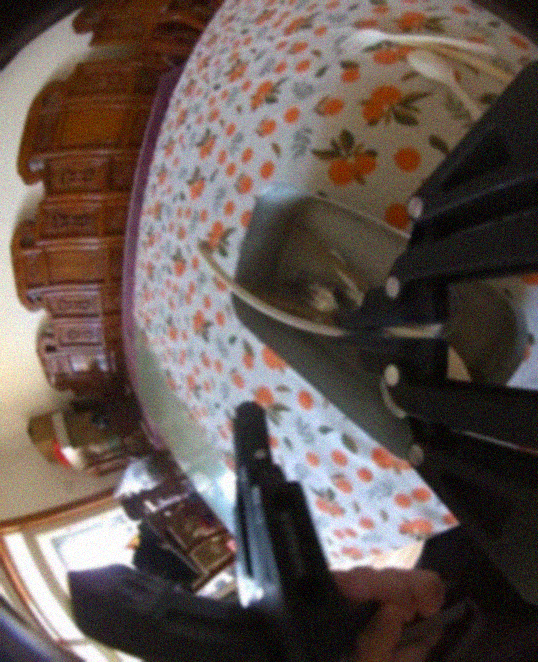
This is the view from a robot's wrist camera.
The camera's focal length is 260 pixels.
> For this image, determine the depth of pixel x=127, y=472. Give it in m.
1.439 m.
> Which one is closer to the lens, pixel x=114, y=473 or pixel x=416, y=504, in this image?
Pixel x=416, y=504.
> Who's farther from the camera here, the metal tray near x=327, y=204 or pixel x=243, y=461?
The metal tray near x=327, y=204.
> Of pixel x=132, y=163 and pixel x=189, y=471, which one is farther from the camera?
Pixel x=132, y=163.
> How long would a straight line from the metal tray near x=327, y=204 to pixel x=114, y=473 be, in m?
2.288 m.
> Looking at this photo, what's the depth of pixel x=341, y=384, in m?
0.188 m.
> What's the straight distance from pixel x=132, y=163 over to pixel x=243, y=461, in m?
1.255 m.
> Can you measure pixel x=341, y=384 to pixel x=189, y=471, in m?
0.686 m.
